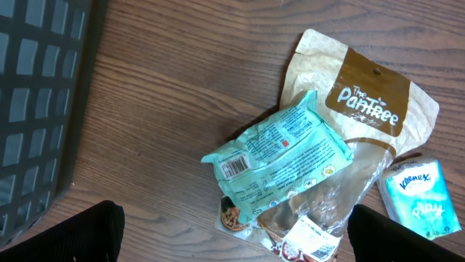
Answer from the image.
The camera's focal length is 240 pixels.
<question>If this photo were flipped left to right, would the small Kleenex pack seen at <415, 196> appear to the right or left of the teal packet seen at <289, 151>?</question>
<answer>Left.</answer>
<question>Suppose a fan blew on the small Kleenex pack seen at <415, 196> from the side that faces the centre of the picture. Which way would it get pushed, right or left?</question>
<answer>Right.</answer>
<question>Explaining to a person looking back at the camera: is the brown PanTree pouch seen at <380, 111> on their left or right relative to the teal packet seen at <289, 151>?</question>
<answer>Left.</answer>
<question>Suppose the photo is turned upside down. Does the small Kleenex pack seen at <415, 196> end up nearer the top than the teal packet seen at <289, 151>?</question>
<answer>Yes.</answer>
